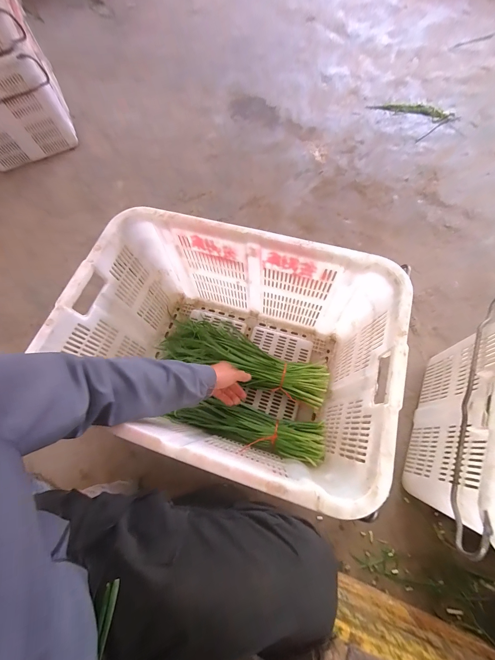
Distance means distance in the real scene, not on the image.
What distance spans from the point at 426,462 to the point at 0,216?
187.5 cm

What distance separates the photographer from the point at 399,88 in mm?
1406

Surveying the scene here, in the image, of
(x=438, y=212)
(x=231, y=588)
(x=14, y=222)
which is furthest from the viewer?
(x=14, y=222)

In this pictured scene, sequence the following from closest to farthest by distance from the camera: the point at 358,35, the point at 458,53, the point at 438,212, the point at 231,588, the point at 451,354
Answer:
the point at 231,588 < the point at 451,354 < the point at 438,212 < the point at 458,53 < the point at 358,35

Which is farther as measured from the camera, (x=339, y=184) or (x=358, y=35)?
(x=358, y=35)

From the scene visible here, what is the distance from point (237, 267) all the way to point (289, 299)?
7.14 inches

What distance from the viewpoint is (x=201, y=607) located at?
0.29 metres

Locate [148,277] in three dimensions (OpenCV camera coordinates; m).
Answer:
(-0.285, -0.151, 0.754)

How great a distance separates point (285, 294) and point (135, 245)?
413 millimetres

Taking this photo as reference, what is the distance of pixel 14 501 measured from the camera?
0.747 ft

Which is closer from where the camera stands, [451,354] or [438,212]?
[451,354]

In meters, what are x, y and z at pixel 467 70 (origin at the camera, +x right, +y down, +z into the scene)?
(1.219, -1.441, 1.453)

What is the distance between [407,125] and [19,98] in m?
1.61

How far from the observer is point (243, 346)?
2.538 feet

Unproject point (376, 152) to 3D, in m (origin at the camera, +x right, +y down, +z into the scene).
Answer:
(0.594, -0.816, 1.207)

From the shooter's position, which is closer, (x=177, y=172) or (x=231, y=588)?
(x=231, y=588)

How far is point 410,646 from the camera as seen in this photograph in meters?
0.46

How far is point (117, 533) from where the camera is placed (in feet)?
1.14

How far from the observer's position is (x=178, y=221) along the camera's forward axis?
0.59 metres

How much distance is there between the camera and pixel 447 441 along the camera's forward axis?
0.57 meters

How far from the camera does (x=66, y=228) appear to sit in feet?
3.79

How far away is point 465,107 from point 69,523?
2176mm

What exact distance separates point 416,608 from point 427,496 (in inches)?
11.04
